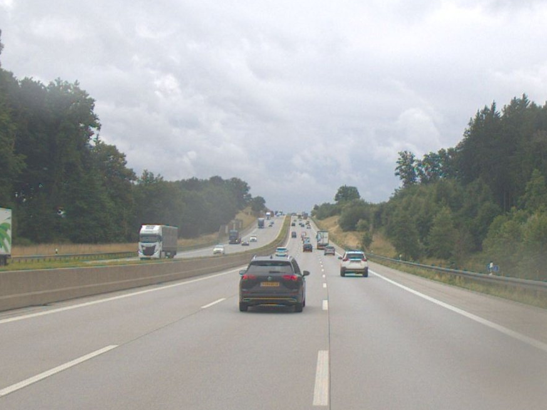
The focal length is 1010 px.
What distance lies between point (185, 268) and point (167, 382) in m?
49.9

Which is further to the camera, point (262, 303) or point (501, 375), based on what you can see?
point (262, 303)

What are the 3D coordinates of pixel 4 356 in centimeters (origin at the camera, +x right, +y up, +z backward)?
(-394, -213, -1507)

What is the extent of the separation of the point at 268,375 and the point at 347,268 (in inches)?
2094

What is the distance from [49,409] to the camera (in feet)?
33.1

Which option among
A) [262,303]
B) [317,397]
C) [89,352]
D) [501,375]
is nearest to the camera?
[317,397]

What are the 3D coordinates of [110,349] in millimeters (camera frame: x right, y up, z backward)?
(-2605, -2214, -16332)

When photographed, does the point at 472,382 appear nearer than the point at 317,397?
No

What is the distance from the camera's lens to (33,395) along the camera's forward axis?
10991 mm

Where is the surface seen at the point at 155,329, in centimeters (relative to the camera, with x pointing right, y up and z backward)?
(-239, -241, -2062)

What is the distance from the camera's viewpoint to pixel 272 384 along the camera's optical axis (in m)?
12.0

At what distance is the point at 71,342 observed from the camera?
17481mm

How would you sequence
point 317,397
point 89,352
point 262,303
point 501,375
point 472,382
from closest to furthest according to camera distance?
point 317,397 → point 472,382 → point 501,375 → point 89,352 → point 262,303

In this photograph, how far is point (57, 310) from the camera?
2708 cm

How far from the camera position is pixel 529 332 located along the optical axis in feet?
67.1

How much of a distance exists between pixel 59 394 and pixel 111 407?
1.29 m

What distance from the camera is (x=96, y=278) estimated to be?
3768 cm

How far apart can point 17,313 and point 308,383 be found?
14886mm

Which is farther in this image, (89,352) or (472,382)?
(89,352)

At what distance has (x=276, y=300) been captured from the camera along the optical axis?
24.7 metres

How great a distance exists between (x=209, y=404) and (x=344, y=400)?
4.72 ft

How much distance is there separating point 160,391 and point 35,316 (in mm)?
13854

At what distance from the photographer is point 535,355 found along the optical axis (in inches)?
621
